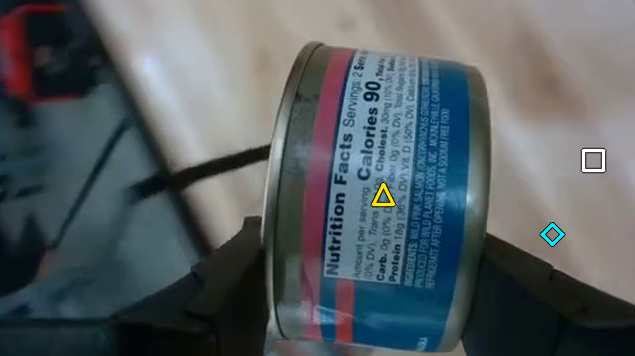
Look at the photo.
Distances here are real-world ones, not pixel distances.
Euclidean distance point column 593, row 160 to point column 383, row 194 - 20.5 cm.
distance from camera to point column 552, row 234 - 25.3 cm.
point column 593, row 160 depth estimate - 22.8 cm.
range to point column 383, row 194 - 8.0 cm.
